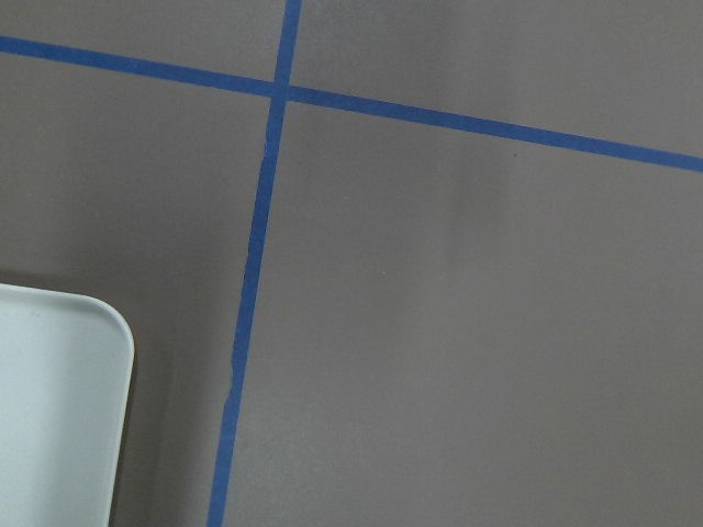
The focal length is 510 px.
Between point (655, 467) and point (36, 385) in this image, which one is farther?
point (655, 467)

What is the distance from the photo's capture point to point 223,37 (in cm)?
32.9

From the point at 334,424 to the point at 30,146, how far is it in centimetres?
26.4

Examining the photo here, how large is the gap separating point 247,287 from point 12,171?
163 mm

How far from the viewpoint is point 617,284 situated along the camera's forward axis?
355 millimetres

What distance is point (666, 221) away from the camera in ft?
1.175

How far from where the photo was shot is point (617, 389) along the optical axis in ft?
1.167

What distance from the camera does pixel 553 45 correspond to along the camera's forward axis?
349mm

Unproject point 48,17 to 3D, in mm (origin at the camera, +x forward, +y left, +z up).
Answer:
(319, 192, 155)

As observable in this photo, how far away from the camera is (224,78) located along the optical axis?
0.329m

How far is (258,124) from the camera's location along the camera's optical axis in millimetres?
332

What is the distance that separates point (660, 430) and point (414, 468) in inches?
7.04

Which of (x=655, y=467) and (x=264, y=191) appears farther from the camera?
(x=655, y=467)

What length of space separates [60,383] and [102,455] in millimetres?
52

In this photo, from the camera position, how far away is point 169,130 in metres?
0.326

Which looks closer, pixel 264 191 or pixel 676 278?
pixel 264 191

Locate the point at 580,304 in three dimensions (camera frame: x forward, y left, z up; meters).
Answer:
(0.353, -0.159, -0.030)

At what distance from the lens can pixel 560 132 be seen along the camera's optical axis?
0.351m

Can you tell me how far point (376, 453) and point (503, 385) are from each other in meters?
0.099

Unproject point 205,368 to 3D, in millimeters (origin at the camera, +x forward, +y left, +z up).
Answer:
(329, 95, -69)

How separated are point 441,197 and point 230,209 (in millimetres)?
141
